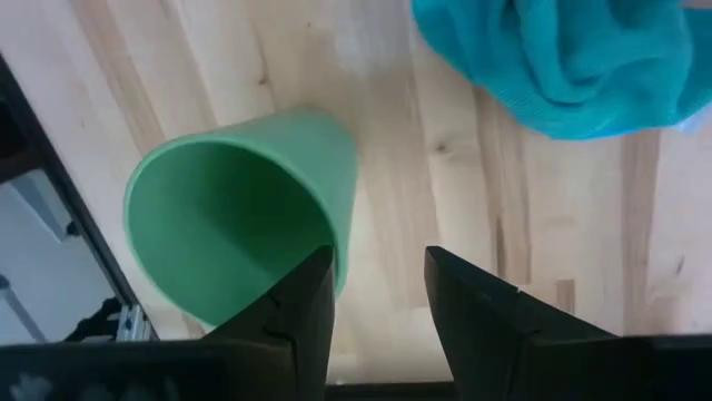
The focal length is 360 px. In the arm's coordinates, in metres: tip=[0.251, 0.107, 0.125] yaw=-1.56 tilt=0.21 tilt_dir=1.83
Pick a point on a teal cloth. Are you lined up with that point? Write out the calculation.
Teal cloth: at (594, 66)
Where the gripper would land: (414, 144)
Gap right in the picture ≈ 0.075 m
Gap up in the picture ≈ 0.052 m
Picture right, in the arm's axes = (cos(yaw), sin(yaw)) = (cos(-1.56), sin(-1.56)) = (0.011, -1.000)
Picture up, in the arm's axes = (-sin(yaw), cos(yaw)) = (1.000, 0.011)
Move = gap right × picture right + gap up × picture up = 0.075 × (0.011, -1.000) + 0.052 × (1.000, 0.011) = (0.053, -0.074) m
Target = tip + move = (0.251, 0.107) + (0.053, -0.074) = (0.304, 0.033) m
Length of the move = √(0.053² + (-0.074)²) = 0.091 m
Lined up (within 0.02 m)? 0.091 ≥ 0.02, so no
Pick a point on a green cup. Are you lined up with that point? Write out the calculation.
Green cup: at (238, 201)
Where the gripper would land: (414, 144)
Gap right in the picture ≈ -0.086 m
Gap up in the picture ≈ -0.016 m
Picture right, in the arm's axes = (cos(yaw), sin(yaw)) = (cos(-1.56), sin(-1.56)) = (0.011, -1.000)
Picture up, in the arm's axes = (-sin(yaw), cos(yaw)) = (1.000, 0.011)
Move = gap right × picture right + gap up × picture up = -0.086 × (0.011, -1.000) + (-0.016) × (1.000, 0.011) = (-0.017, 0.086) m
Target = tip + move = (0.251, 0.107) + (-0.017, 0.086) = (0.234, 0.193) m
Length of the move = √((-0.017)² + 0.086²) = 0.088 m
Lined up (within 0.02 m)? 0.088 ≥ 0.02, so no
